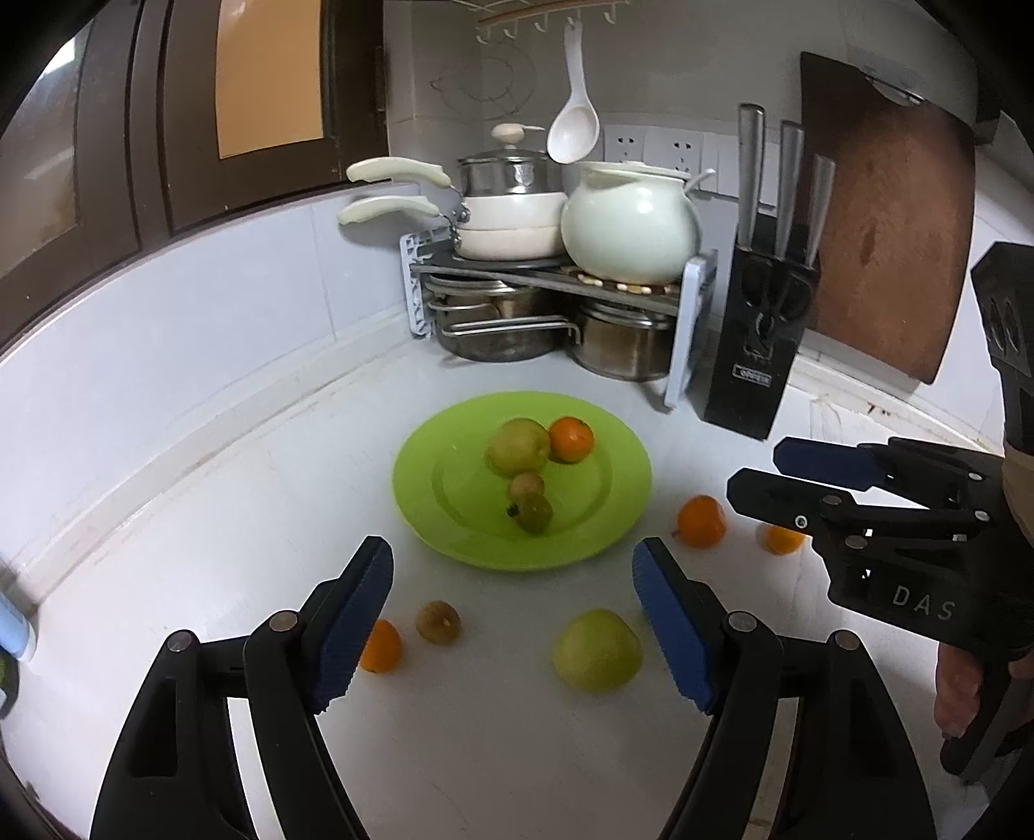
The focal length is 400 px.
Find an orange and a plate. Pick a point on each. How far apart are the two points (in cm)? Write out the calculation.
Orange: pixel (382, 647), depth: about 20.1 cm
Plate: pixel (427, 511), depth: about 30.1 cm
Difference across the image: about 6.6 cm
Depth difference = 30.1 - 20.1 = 10.0 cm
Total distance = sqrt(difference across the image^2 + depth difference^2) = sqrt(6.6^2 + 10.0^2) = 12.0 cm
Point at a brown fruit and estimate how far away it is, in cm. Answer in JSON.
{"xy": [438, 622], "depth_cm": 21.8}
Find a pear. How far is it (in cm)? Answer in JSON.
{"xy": [598, 650], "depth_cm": 18.1}
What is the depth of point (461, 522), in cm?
29.9
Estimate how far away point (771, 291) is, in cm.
28.2
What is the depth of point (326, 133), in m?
0.406
